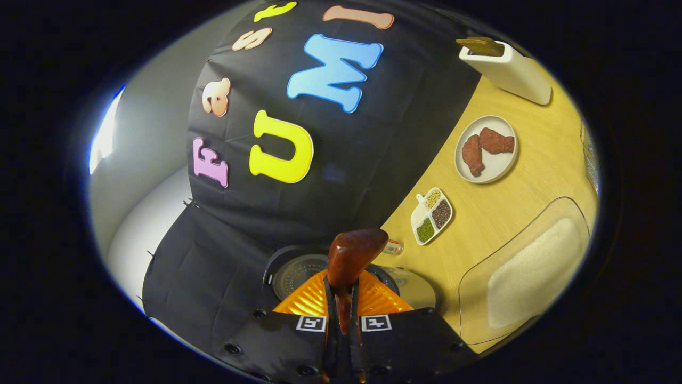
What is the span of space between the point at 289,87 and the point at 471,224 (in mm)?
816

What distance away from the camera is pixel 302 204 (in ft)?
2.807

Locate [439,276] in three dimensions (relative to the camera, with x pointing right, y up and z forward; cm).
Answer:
(23.9, -22.9, 33.3)

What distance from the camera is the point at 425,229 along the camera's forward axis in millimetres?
472

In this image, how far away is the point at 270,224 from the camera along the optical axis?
3.184 feet

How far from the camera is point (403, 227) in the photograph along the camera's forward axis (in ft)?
2.051

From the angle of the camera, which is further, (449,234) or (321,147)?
(321,147)

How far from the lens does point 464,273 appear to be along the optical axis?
0.259 m

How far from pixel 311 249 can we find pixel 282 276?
115mm

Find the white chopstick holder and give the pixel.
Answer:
[509, 66]

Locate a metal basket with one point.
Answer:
(589,154)

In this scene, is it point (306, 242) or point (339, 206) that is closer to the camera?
point (339, 206)

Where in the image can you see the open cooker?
[413,288]

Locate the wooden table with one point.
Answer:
(511,208)

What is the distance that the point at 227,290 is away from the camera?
0.697 m

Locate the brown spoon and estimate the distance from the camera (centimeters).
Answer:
[354,252], 8.2 centimeters

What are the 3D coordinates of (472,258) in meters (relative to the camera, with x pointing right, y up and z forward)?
(0.274, -0.154, 0.260)

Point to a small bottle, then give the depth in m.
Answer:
(393, 246), 0.551 m

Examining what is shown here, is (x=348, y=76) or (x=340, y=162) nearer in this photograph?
(x=348, y=76)

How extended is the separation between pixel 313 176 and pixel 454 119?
688 millimetres

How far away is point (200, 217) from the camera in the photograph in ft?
3.294

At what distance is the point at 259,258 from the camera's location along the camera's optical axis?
3.135ft

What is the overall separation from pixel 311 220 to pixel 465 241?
74.6cm
